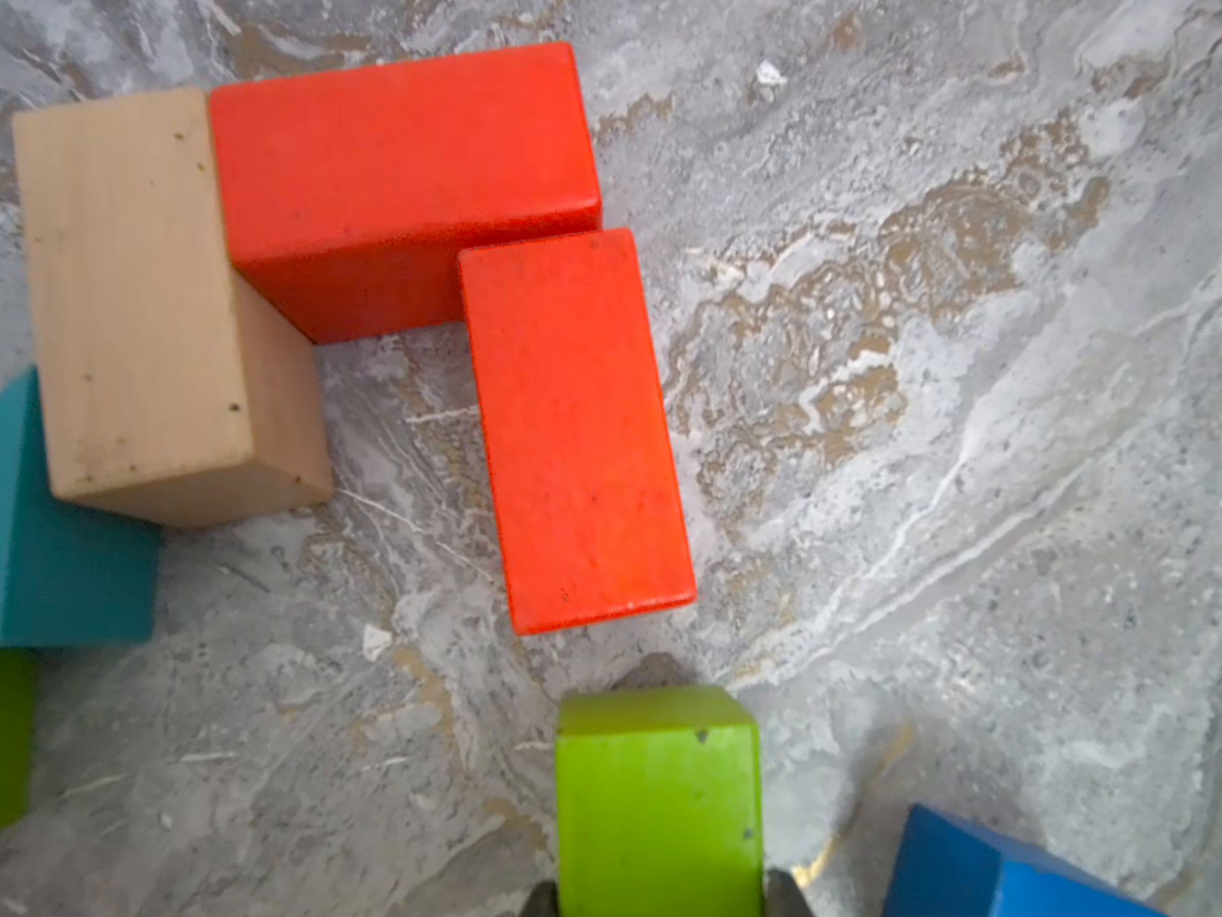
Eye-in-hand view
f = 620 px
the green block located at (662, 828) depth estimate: 8.8 centimeters
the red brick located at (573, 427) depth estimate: 9.7 centimeters
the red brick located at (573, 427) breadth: 2.8 centimeters
